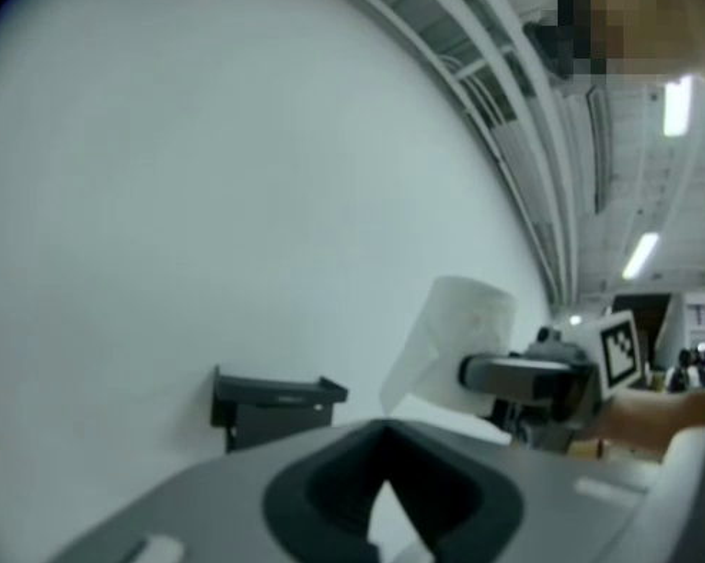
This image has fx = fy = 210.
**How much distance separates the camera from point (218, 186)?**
approximately 31.1 centimetres

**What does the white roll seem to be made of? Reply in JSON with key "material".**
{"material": "paper"}

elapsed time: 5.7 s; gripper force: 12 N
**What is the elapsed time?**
5.7 s

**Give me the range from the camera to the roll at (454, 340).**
approximately 13.5 centimetres

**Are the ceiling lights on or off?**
On

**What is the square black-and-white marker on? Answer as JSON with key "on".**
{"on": "the handheld gripper device"}

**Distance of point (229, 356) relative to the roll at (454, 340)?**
approximately 30.3 centimetres

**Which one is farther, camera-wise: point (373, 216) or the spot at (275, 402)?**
point (373, 216)

